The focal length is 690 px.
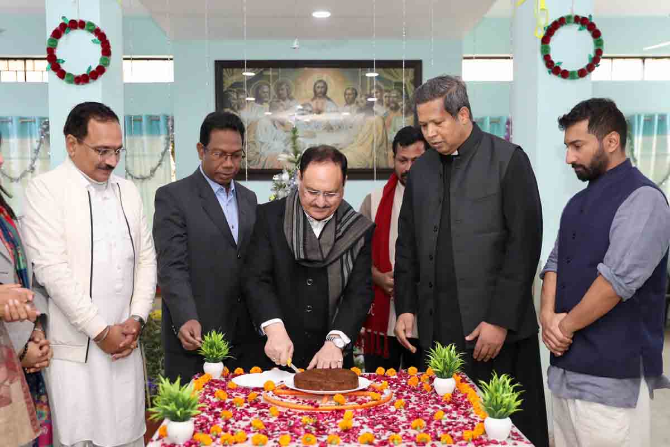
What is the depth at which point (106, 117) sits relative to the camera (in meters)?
2.58

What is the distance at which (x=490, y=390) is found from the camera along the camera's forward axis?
1740 millimetres

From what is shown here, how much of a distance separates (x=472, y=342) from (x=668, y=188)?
4.77 m

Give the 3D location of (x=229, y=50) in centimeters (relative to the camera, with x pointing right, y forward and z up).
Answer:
(-69, 446, 112)

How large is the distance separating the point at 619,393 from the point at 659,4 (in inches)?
173

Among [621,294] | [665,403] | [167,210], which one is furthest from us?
[665,403]

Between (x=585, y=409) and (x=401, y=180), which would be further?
(x=401, y=180)

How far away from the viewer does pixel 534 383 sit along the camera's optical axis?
254 cm

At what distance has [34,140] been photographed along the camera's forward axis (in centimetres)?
471

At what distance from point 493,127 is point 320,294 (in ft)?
8.21

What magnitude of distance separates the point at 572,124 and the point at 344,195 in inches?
91.6

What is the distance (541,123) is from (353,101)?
1.26m

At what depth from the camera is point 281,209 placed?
259cm

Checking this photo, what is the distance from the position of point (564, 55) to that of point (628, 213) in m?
2.01

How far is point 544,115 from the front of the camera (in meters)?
3.96

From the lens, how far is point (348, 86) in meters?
4.59

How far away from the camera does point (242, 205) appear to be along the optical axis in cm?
307

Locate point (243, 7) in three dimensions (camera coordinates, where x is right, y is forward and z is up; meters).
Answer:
(-0.60, 4.48, 1.41)

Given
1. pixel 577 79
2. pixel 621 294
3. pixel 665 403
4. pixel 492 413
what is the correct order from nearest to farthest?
pixel 492 413
pixel 621 294
pixel 577 79
pixel 665 403

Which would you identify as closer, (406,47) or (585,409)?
(585,409)

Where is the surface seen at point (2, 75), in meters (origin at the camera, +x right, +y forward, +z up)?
(-2.36, 4.88, 1.05)

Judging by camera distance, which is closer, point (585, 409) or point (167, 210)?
point (585, 409)

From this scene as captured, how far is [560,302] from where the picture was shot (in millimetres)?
2416
